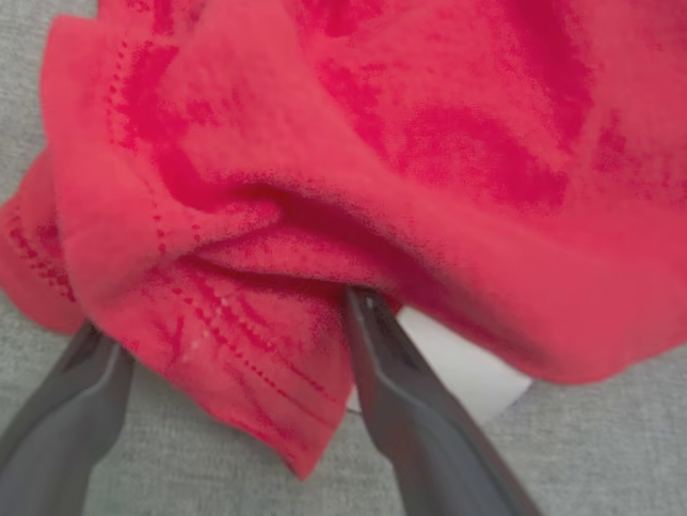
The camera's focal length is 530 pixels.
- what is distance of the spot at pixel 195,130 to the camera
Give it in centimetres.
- 8.7 cm
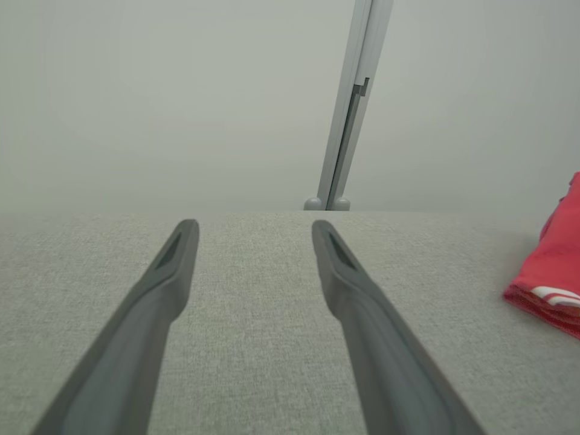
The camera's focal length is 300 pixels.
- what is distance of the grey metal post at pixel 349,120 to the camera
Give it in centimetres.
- 62.4 cm
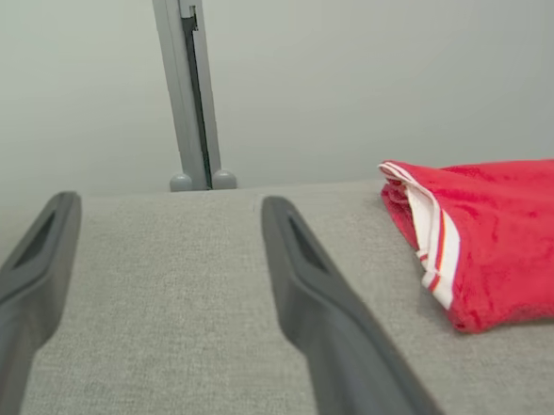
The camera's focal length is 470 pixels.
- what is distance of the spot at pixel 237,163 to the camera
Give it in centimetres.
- 73.9 cm
